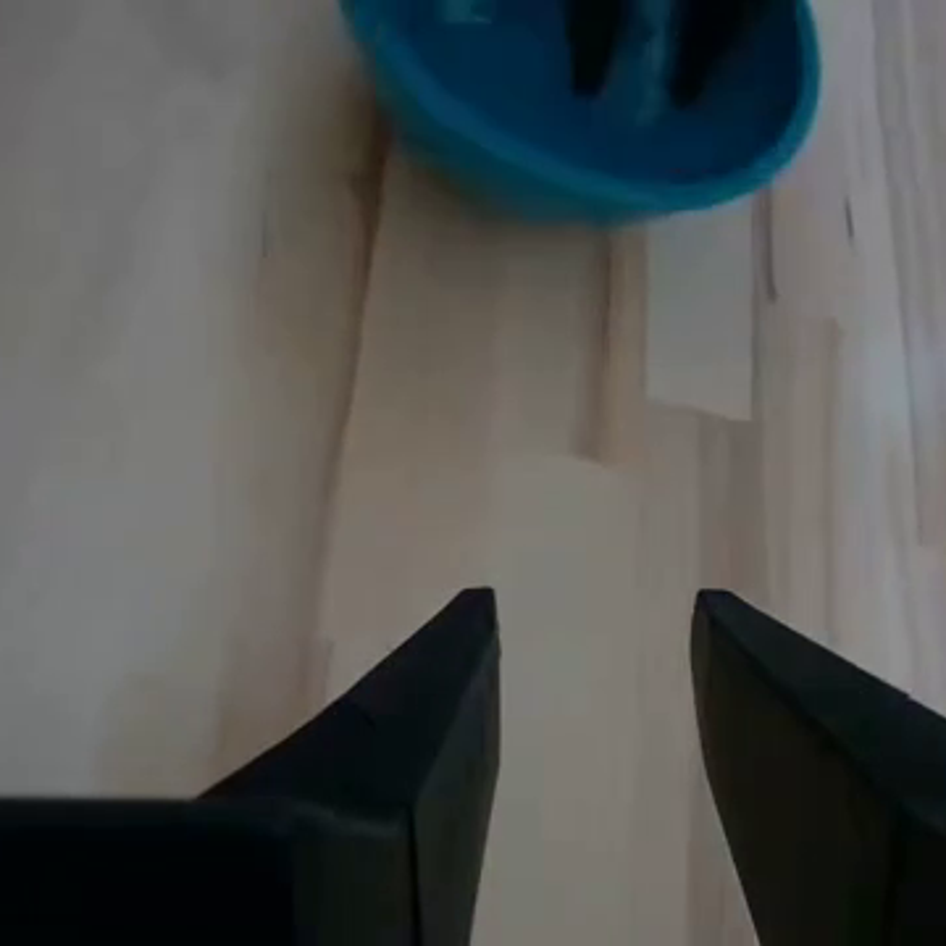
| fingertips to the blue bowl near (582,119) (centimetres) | 22 |
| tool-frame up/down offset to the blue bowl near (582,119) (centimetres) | up 7 |
